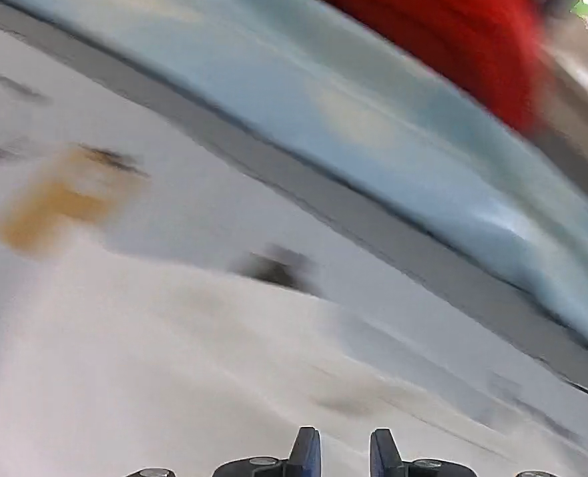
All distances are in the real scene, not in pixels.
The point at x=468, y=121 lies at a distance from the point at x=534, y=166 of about 12.0 cm.
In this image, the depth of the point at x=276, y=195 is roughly 43.3 cm.
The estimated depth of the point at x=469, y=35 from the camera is 56.9 cm.
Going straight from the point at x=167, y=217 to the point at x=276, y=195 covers 10.8 cm.
